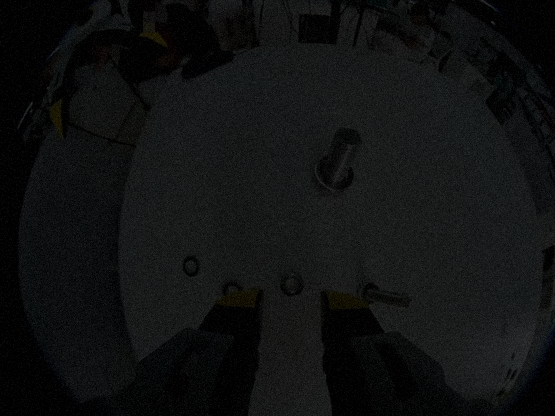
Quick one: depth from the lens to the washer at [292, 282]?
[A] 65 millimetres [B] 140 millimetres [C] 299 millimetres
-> B
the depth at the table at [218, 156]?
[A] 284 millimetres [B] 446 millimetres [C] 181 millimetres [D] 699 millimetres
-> C
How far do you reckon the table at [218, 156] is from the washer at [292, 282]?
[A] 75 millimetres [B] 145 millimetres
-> B
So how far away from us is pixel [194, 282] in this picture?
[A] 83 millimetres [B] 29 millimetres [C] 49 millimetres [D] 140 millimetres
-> D
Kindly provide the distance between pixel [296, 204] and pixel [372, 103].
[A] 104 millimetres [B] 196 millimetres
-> B
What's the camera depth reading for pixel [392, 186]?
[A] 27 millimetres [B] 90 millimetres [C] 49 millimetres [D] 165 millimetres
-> D
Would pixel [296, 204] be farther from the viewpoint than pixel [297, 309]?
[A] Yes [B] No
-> A
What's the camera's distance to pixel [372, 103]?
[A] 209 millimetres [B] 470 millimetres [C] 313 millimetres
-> A
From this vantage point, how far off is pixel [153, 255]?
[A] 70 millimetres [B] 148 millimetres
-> B
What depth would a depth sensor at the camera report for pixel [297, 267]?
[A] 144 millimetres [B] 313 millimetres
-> A
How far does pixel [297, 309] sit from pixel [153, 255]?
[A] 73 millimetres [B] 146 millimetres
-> B
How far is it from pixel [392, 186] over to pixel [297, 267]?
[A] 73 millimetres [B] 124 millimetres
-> B
